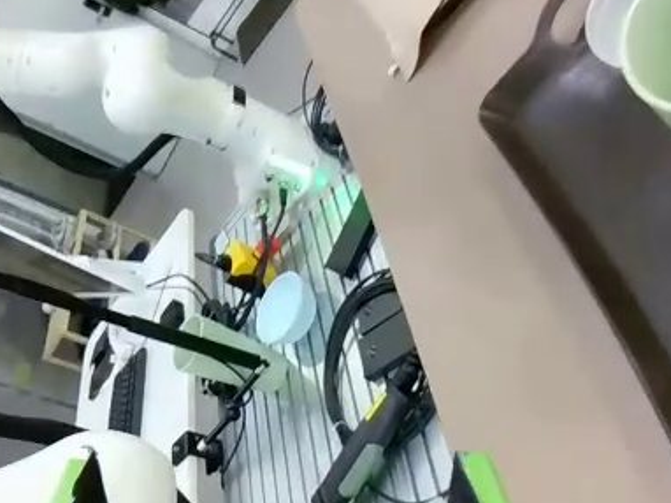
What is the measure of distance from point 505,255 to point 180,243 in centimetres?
97.8

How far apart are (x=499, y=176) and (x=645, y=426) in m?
0.259

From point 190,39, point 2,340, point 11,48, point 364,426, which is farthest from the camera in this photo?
point 190,39

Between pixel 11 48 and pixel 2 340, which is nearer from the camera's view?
pixel 11 48

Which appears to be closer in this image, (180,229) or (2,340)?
(180,229)

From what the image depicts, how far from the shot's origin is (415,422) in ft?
2.257

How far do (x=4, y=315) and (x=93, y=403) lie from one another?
2211 millimetres

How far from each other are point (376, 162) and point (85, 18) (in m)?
4.214

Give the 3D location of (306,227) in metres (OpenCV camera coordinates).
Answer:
(-0.048, -0.040, 1.065)

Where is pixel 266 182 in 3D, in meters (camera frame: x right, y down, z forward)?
(-0.117, -0.119, 1.083)

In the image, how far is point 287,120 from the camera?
108.4 centimetres

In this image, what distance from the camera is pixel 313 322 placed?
0.923 meters

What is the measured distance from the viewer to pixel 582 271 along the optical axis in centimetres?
39.8

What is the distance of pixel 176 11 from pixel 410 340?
4.081 metres

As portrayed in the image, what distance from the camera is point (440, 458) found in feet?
2.131

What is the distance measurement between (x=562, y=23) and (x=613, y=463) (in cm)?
36.3

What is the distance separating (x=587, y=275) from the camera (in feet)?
1.302

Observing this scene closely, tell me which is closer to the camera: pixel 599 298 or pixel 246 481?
pixel 599 298

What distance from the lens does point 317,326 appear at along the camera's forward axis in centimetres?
92.4

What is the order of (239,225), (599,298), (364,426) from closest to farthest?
(599,298), (364,426), (239,225)

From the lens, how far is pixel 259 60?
3908 millimetres

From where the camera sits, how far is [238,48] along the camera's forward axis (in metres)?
4.282

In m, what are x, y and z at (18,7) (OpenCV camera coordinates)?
(-2.226, -1.800, 3.964)
